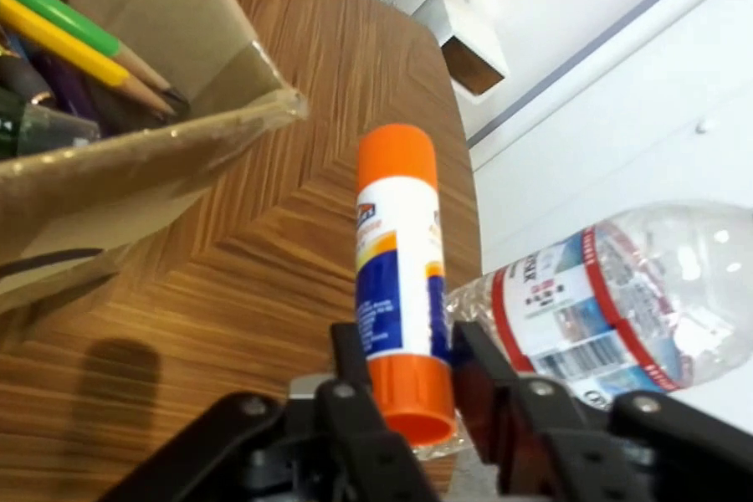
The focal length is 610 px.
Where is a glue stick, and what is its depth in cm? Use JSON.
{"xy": [397, 232], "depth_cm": 17.8}
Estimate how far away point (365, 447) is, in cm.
10.0
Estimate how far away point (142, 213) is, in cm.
17.5
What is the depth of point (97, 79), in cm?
16.8
